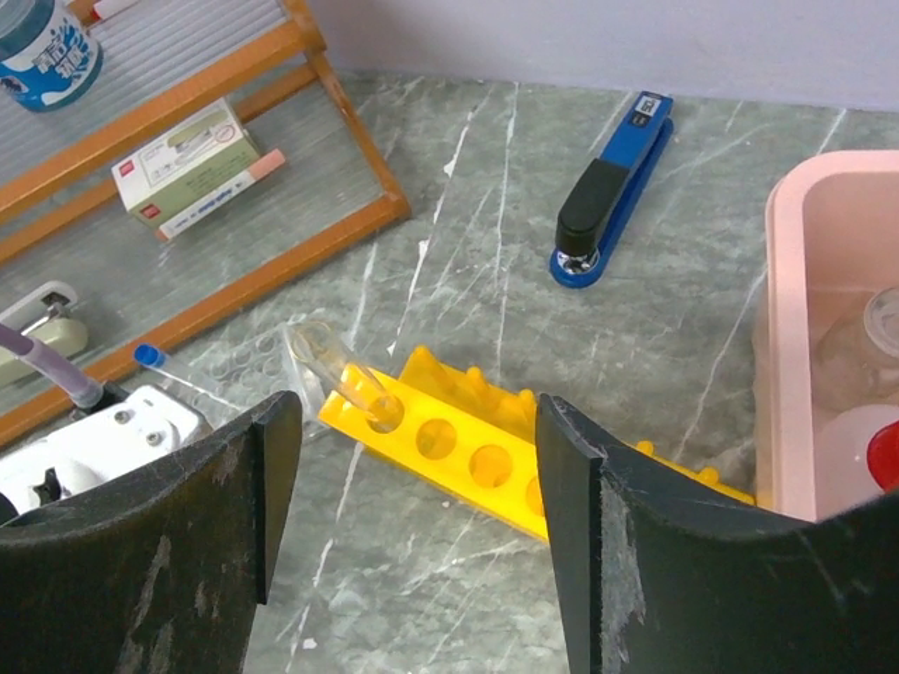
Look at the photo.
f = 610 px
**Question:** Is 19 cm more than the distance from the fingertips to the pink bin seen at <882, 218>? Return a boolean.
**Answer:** false

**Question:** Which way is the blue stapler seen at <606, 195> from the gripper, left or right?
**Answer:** From what I can see, right.

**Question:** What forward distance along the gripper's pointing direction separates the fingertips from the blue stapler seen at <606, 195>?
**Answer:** It's 23.5 cm.

